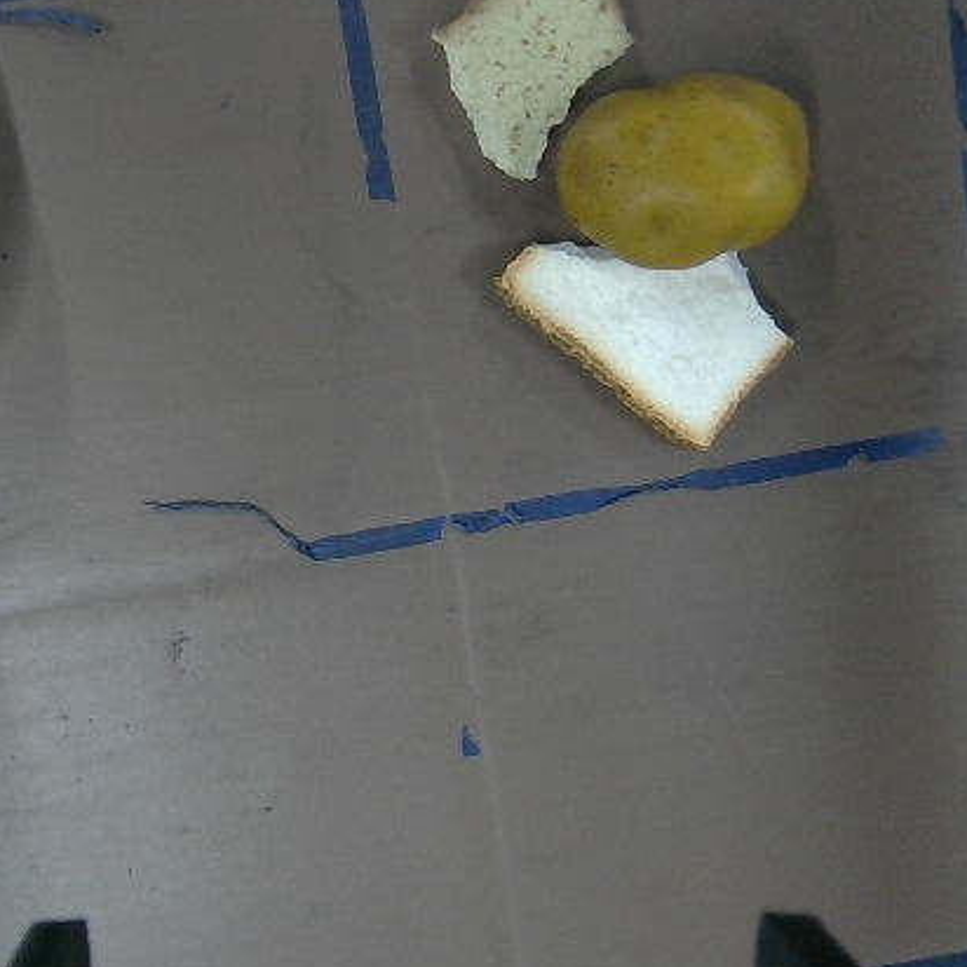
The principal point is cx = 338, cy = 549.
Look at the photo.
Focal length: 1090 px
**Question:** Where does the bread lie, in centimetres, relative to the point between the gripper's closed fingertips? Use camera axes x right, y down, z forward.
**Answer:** 11.2, -14.1, 27.3

